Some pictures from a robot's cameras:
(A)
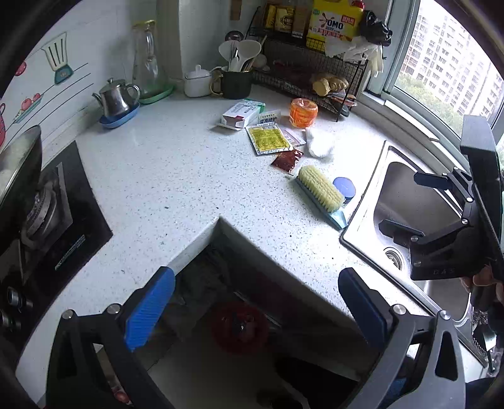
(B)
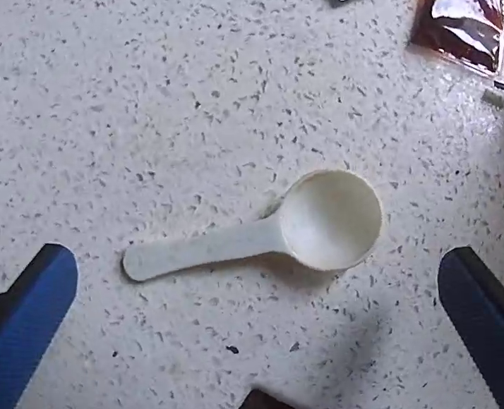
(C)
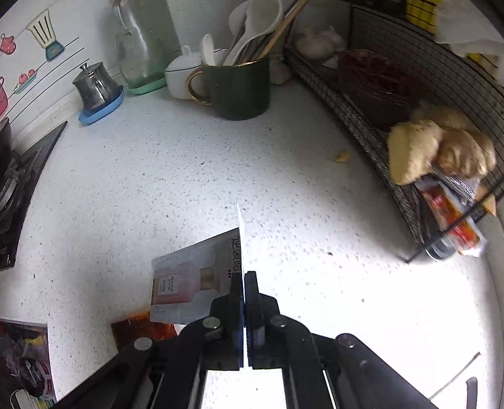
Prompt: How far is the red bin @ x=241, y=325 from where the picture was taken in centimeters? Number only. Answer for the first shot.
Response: 70.7

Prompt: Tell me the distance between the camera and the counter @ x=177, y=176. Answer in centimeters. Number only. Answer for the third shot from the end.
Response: 30.1

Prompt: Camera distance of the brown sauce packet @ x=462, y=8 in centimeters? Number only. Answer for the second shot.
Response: 14.3

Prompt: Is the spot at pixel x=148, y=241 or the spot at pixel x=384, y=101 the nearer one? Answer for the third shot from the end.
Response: spot at pixel x=148, y=241

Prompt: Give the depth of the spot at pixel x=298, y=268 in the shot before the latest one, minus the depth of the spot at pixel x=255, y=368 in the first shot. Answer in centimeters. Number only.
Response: -54.8

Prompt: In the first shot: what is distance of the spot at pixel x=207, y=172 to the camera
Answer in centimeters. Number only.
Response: 31.0

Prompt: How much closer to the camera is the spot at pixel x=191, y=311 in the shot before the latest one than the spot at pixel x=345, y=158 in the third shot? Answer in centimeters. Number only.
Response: 11.5

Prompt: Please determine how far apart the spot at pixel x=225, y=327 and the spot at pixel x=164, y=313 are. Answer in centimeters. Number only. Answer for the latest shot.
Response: 9.6

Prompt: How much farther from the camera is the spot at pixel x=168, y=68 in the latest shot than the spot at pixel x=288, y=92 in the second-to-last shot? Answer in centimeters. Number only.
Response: 16.9

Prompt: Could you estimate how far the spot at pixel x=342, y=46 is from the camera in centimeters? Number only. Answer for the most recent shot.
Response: 29.6

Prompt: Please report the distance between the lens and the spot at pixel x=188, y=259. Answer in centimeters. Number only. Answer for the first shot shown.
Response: 25.7

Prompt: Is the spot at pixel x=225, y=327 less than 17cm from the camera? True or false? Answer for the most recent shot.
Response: True

